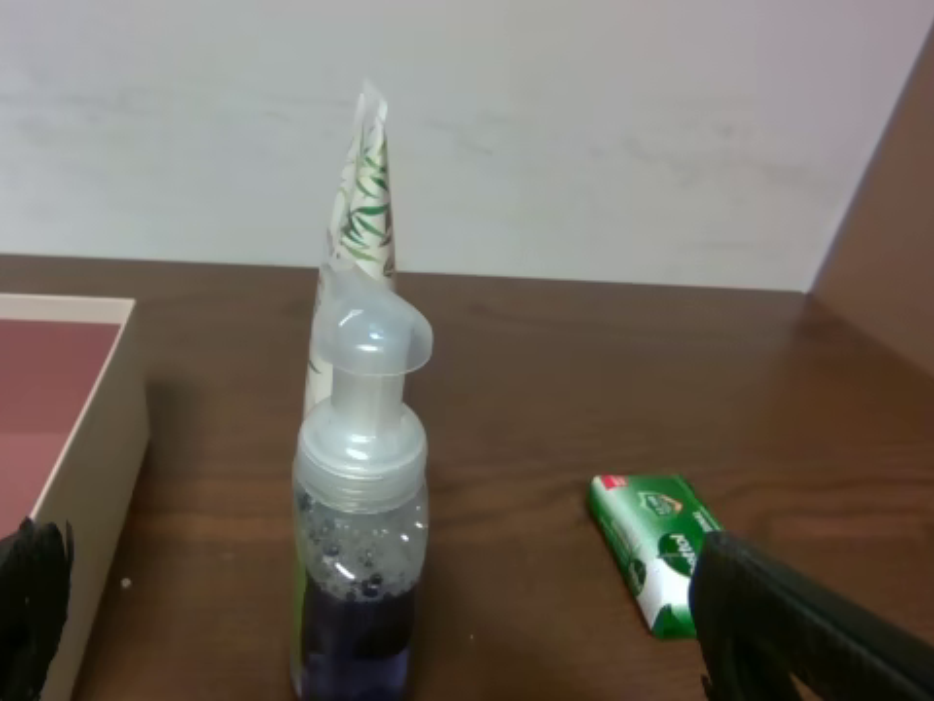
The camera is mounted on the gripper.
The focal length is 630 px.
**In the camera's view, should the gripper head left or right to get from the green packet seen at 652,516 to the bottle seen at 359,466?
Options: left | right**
left

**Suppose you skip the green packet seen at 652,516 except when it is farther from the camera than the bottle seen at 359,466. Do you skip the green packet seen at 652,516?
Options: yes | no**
no

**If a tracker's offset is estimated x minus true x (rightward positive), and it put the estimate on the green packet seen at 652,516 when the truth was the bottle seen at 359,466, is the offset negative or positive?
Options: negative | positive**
positive

